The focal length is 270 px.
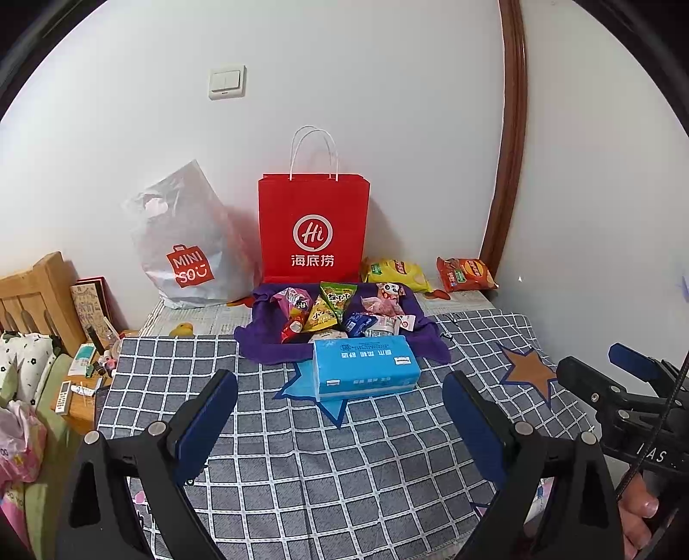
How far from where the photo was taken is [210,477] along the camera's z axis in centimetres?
25.3

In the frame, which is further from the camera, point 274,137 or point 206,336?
point 274,137

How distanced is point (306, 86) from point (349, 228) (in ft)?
1.22

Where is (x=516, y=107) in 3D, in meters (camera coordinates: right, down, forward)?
(0.532, -0.579, 0.504)

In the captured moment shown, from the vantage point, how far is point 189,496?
8.73 inches

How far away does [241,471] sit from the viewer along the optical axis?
10.57 inches

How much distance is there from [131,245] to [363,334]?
0.69 metres

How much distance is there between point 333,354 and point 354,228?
290mm

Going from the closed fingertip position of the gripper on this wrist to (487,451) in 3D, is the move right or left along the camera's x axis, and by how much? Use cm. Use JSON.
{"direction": "right", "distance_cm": 4.9}

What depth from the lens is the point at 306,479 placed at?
0.27m

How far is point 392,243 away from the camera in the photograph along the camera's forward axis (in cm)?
73.5

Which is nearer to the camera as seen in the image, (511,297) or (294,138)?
(294,138)

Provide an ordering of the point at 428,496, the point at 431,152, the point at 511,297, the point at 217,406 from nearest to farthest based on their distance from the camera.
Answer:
the point at 217,406
the point at 428,496
the point at 431,152
the point at 511,297

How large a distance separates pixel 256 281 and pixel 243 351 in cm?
22.2

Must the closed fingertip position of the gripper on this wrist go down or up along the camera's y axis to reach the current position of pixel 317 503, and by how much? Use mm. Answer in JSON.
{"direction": "down", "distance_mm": 210}

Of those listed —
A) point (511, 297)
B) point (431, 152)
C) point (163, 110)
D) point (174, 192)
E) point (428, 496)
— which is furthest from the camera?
point (511, 297)

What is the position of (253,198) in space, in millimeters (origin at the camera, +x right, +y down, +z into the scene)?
(-214, -249, 598)

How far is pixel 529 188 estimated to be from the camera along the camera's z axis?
58.5 cm

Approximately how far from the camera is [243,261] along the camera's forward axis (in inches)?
22.07

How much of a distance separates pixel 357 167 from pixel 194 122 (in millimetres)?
429

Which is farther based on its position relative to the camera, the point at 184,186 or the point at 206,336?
the point at 206,336

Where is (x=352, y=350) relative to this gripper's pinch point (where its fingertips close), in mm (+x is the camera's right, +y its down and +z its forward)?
(19, 43, 268)

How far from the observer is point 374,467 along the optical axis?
0.946 feet

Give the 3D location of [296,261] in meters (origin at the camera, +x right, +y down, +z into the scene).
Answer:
(-0.098, -0.086, 0.586)

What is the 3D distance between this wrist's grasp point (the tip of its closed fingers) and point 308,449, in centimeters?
24.8

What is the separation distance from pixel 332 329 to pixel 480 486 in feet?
1.21

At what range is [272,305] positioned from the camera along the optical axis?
557 mm
